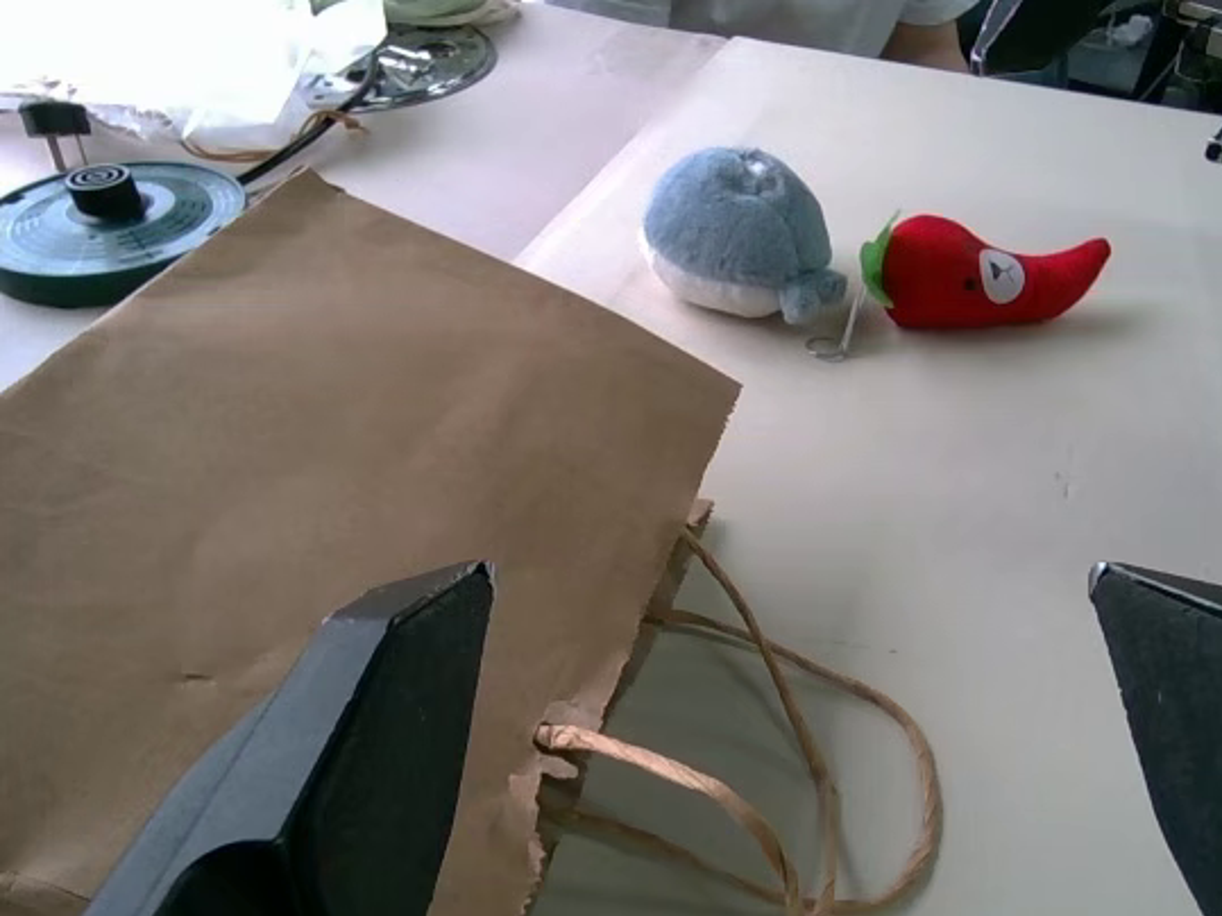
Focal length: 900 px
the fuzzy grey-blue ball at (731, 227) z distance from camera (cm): 36.3
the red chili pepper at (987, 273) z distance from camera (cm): 37.8
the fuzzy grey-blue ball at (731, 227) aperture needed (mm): 81
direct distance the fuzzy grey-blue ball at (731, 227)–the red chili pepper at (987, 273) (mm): 110
